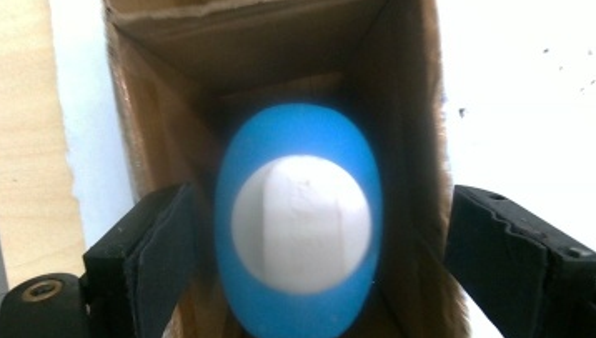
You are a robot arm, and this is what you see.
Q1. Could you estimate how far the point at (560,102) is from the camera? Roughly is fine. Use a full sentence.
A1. The depth of the point at (560,102) is 11 inches.

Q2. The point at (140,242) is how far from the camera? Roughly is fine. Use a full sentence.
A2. The camera's distance to the point at (140,242) comes out to 3 inches.

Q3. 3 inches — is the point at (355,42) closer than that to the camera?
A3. no

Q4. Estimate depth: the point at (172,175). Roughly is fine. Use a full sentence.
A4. The camera is separated from the point at (172,175) by 5 inches.

